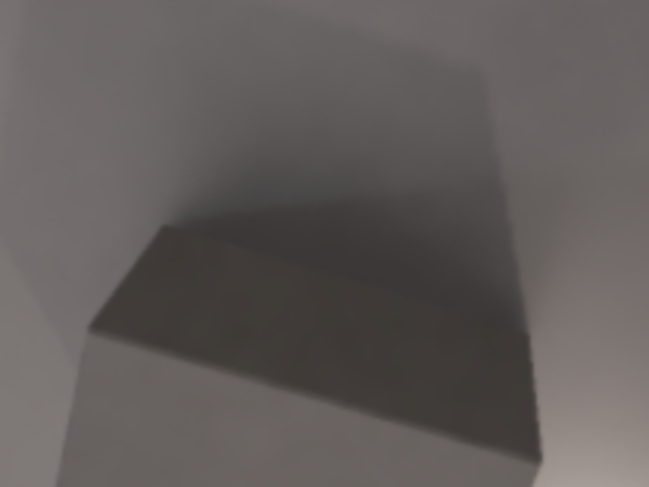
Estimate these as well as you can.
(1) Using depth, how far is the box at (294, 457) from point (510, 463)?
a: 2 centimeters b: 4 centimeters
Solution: b
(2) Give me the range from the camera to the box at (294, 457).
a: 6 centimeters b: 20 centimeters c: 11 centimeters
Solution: b
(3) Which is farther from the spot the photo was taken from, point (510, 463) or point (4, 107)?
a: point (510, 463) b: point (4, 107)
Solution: b
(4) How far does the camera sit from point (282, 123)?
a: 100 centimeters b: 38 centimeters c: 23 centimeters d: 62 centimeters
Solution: c
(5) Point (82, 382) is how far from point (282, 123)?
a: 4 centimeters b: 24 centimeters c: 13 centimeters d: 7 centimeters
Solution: d
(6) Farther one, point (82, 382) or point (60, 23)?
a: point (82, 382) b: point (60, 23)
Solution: b
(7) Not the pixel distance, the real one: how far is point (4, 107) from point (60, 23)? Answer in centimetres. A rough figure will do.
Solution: 2 centimeters
